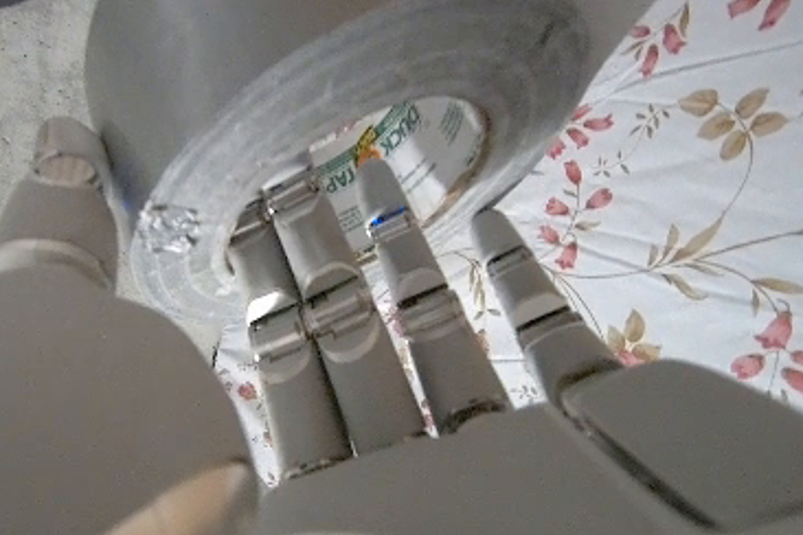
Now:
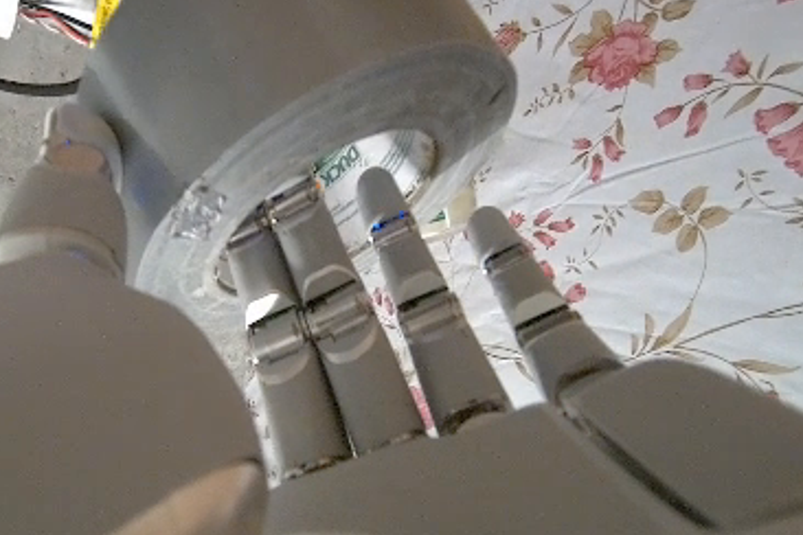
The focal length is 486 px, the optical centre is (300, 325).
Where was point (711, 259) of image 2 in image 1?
[755, 170]
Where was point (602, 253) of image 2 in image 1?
[637, 156]
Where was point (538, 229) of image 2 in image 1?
[573, 125]
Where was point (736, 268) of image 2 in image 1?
[780, 181]
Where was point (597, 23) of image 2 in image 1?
out of view
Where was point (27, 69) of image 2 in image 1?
out of view
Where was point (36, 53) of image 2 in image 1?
out of view
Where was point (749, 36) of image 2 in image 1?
out of view
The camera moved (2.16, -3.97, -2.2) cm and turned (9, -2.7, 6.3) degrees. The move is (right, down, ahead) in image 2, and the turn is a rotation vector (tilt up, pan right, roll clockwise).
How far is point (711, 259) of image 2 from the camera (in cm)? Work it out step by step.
In image 1: (755, 170)
Lens distortion: small, but non-square pixels can throw off triangulation
Depth by eye ≈ 38.6 cm
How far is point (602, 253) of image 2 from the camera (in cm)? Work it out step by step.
In image 1: (637, 156)
Lens distortion: small, but non-square pixels can throw off triangulation
Depth by eye ≈ 44.7 cm
